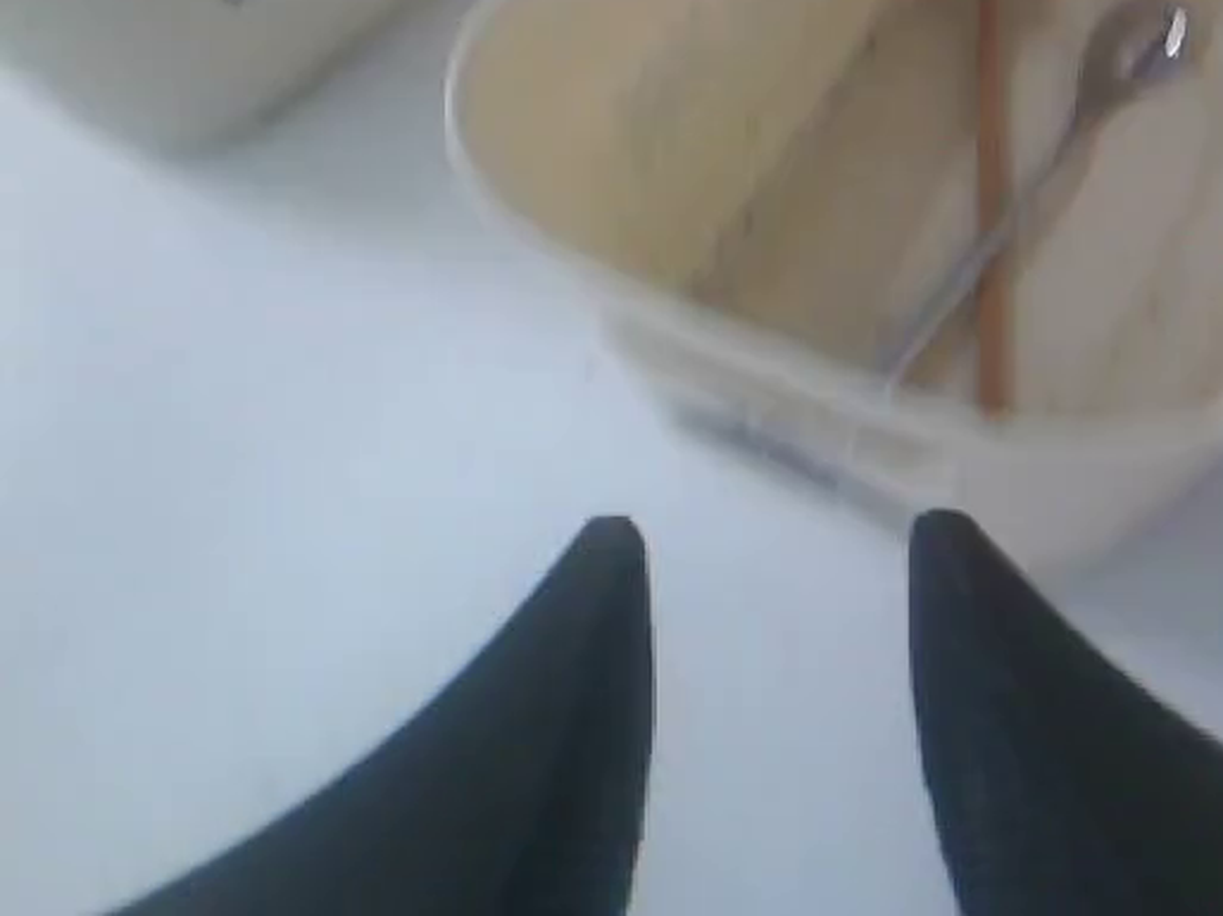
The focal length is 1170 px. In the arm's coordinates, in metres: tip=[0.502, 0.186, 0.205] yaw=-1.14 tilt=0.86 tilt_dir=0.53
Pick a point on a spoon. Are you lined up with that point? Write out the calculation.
Spoon: pixel (1069, 132)
Where the gripper would land, going straight down: (825, 804)
Error right in the picture ≈ 0.085 m
Error up in the picture ≈ 0.204 m
Picture right, in the arm's axes = (cos(yaw), sin(yaw)) = (cos(-1.14), sin(-1.14)) = (0.418, -0.909)
Picture up, in the arm's axes = (-sin(yaw), cos(yaw)) = (0.909, 0.418)
Move = error right * picture right + error up * picture up = 0.085 * (0.418, -0.909) + 0.204 * (0.909, 0.418) = (0.221, 0.008) m
Target = tip + move = (0.502, 0.186) + (0.221, 0.008) = (0.723, 0.194) m
Distance to move = sqrt(0.221^2 + 0.008^2) = 0.221 m
Lined up (within 0.02 m)? 0.221 >= 0.02, so no
